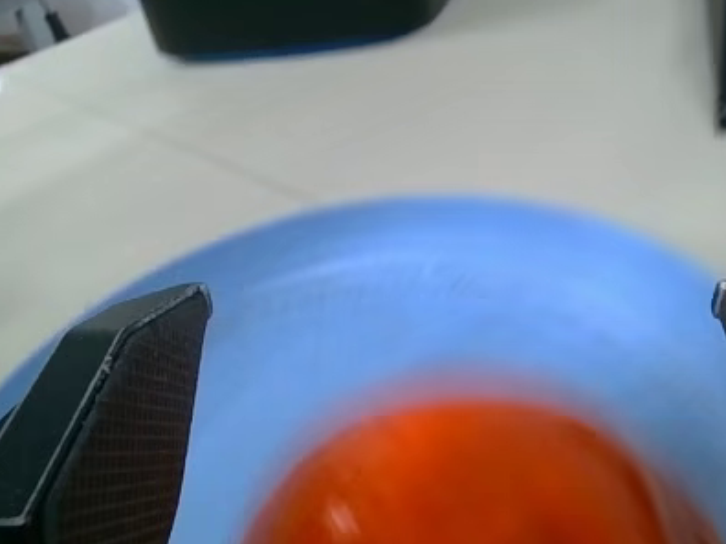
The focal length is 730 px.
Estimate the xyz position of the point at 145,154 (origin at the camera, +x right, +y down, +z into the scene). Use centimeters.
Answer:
(-11.4, -6.2, 37.7)

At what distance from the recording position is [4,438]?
2.52 inches

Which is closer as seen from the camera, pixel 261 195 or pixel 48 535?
pixel 48 535

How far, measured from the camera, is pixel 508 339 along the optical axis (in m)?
0.19

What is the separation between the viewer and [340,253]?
22.9 centimetres

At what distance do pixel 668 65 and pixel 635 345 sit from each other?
19.6 cm

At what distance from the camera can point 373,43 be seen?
1.433 feet

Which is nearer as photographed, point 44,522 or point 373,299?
point 44,522

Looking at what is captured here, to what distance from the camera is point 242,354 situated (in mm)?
214

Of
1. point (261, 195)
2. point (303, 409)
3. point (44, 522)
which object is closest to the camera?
point (44, 522)

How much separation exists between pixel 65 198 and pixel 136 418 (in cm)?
30.7

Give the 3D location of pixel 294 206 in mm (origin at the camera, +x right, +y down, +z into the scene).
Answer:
(-28, -27, 297)

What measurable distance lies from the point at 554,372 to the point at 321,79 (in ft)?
0.90

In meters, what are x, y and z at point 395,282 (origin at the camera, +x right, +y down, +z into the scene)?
(0.010, 0.003, 0.221)

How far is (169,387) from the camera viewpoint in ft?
0.28

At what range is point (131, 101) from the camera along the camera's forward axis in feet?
1.50

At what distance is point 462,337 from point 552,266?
1.23 inches

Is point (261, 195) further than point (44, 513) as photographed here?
Yes

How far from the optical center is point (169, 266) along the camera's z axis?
23.0cm

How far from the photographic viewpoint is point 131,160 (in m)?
0.38

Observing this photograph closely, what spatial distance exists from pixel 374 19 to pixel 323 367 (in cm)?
28.2

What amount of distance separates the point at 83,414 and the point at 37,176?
357mm

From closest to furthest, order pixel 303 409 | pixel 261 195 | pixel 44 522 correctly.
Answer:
pixel 44 522, pixel 303 409, pixel 261 195
